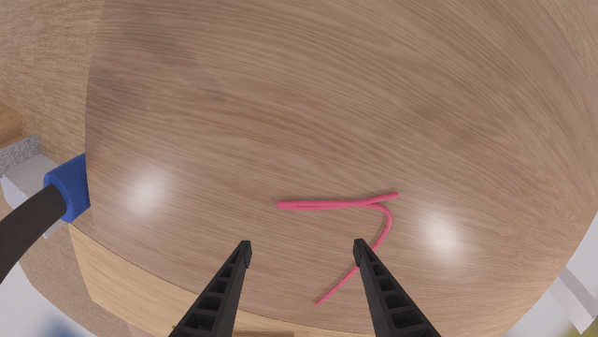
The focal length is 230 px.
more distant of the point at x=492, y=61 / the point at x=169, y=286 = the point at x=169, y=286
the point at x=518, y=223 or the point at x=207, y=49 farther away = the point at x=518, y=223
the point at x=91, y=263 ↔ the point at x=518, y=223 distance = 78.7 centimetres
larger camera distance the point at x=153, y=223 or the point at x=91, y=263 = the point at x=91, y=263
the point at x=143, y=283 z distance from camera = 30.4 centimetres
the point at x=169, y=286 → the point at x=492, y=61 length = 54.4 centimetres
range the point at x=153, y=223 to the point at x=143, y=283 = 15.5 centimetres
